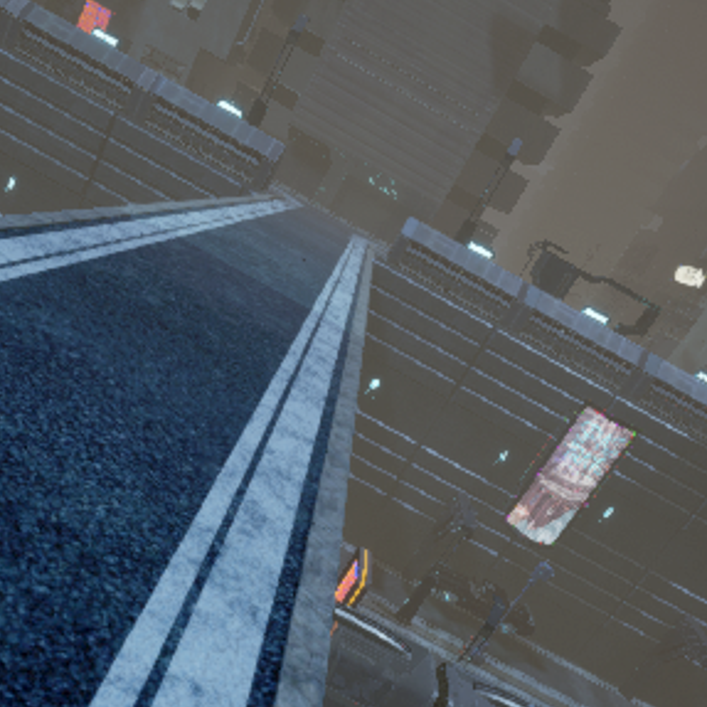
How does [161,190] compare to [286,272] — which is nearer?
[286,272]

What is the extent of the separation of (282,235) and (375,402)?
13744mm

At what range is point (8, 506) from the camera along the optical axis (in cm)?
426

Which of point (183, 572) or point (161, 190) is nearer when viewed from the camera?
point (183, 572)

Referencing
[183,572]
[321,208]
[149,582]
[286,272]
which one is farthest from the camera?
[321,208]

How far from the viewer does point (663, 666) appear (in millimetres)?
37499

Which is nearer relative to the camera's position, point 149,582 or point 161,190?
point 149,582

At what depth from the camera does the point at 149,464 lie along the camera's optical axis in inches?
223

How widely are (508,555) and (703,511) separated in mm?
8573

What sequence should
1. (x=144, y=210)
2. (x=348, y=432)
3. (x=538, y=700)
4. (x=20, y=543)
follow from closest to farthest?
(x=20, y=543) < (x=348, y=432) < (x=144, y=210) < (x=538, y=700)

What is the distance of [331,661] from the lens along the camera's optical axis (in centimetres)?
2061

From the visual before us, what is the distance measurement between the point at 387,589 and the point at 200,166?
19.8m

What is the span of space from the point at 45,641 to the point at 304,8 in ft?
153

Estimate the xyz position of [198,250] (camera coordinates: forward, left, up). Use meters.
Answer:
(14.48, 2.87, 1.76)

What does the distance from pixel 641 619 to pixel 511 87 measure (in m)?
28.9

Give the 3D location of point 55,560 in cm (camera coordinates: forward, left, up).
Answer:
(404, 163, -114)

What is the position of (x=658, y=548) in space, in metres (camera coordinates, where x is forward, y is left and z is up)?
(36.38, -13.75, -9.13)

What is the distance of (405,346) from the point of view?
3469 cm

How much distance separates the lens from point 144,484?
211 inches

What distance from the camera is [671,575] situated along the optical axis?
120ft

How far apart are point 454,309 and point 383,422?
585 centimetres

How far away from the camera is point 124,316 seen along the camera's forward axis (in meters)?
8.63

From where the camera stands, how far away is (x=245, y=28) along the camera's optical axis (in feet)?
150
